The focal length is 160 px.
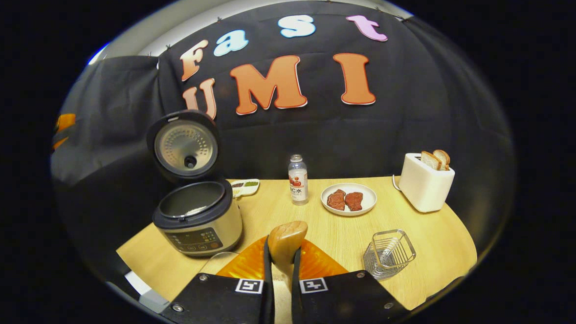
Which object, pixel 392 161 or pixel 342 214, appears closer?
pixel 342 214

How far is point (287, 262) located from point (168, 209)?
1.367 ft

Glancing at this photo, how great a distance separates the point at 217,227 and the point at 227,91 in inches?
29.51

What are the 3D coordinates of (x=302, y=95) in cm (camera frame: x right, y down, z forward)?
(7.0, -34.2, 65.1)

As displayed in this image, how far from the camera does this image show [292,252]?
4.29 inches

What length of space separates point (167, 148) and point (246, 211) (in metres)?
0.38

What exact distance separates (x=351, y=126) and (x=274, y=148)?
0.39 metres

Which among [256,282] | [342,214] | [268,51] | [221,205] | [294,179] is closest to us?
[256,282]

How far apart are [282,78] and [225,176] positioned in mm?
733

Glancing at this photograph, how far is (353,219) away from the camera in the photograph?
42.0 cm

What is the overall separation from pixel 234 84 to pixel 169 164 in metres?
0.56

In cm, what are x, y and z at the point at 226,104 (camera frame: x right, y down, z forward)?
(-32.6, -35.4, 75.0)

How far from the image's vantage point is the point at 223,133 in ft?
2.70

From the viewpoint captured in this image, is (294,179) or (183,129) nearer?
(183,129)

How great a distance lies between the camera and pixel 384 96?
55.6cm

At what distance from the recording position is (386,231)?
230 millimetres

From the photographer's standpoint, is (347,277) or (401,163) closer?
(347,277)

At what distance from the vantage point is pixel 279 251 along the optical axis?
10.6 cm

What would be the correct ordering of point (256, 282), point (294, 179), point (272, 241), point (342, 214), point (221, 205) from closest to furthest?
1. point (256, 282)
2. point (272, 241)
3. point (221, 205)
4. point (342, 214)
5. point (294, 179)

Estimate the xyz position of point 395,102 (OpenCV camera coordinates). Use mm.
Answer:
(501, -317, 550)

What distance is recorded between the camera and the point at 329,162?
0.75 meters

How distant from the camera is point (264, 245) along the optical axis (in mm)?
117

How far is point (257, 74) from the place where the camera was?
64.9cm
